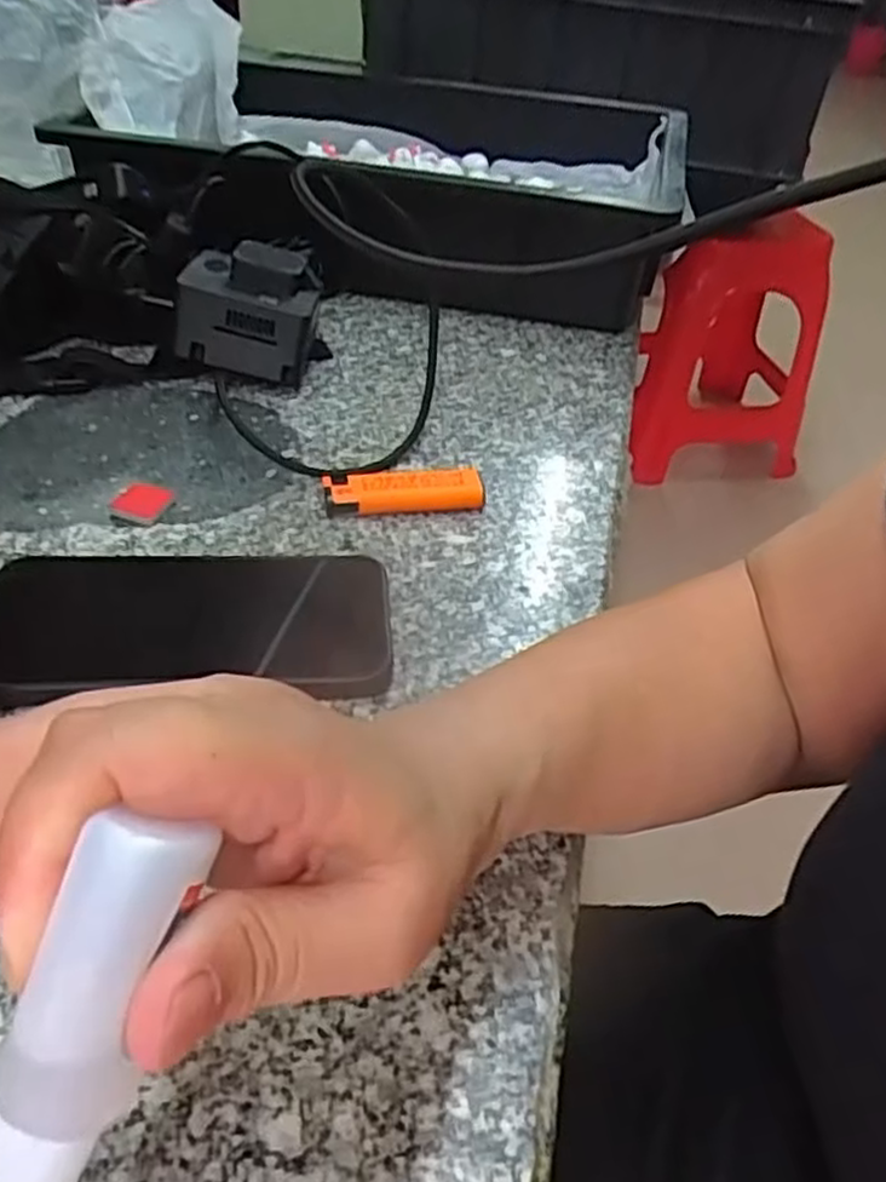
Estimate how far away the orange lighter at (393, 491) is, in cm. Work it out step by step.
Edges: (324, 496), (484, 488)
Physical size ~ 8.1 cm
Size in pixels = sqrt((484 - 324)**2 + (496 - 488)**2) = 160 px
Focal length ~ 870 px
Distance from the camera = focal length * physical size / size in pixels = 870 * 8.1 / 160 = 44.0 cm
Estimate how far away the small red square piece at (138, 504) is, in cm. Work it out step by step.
Edges: (110, 503), (173, 503)
Physical size ~ 3.1 cm
Size in pixels = 173 - 110 = 63 px
Distance from the camera = focal length * physical size / size in pixels = 870 * 3.1 / 63 = 42.8 cm
